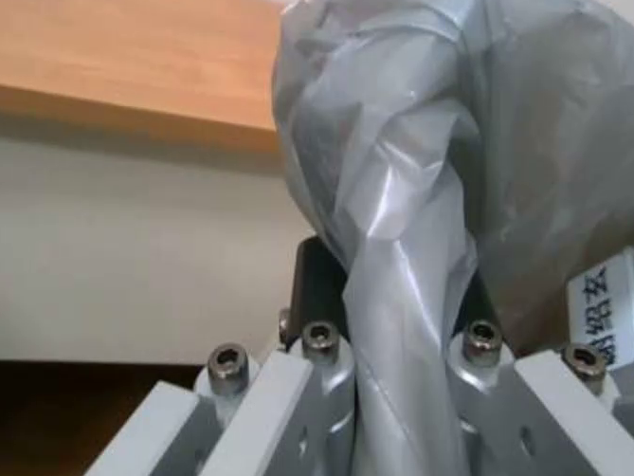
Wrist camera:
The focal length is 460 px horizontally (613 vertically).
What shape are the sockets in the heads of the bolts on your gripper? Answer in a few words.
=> Hexagonal
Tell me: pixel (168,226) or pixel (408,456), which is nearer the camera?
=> pixel (408,456)
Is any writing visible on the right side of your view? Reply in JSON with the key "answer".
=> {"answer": "yes"}
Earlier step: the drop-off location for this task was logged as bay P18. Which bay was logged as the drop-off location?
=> The drop-off location was logged as bay P18.
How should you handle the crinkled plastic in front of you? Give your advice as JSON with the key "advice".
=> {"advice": "Hold it by the gathered part with a steady grip and move slowly so the thin plastic does not tear or snag."}
